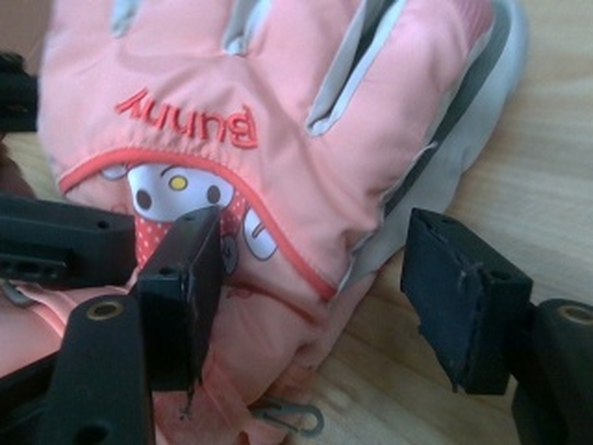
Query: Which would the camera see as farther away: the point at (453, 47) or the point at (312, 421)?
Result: The point at (312, 421)
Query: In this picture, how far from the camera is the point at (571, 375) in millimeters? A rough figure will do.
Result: About 55 millimeters
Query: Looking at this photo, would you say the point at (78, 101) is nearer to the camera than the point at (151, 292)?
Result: No
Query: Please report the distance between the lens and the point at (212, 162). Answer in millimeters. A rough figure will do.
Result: About 101 millimeters
